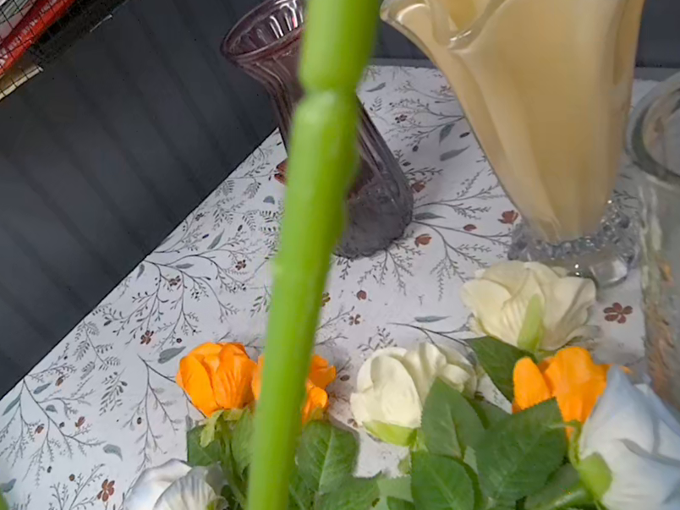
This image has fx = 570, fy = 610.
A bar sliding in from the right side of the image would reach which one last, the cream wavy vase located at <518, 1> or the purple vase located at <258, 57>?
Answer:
the purple vase
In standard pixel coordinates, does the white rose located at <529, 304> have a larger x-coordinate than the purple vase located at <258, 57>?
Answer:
yes
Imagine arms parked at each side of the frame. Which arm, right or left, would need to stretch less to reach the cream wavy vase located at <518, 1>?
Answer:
right
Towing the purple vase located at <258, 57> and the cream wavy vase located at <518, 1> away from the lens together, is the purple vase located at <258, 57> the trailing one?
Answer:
no
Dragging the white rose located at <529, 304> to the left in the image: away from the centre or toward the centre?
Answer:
toward the centre
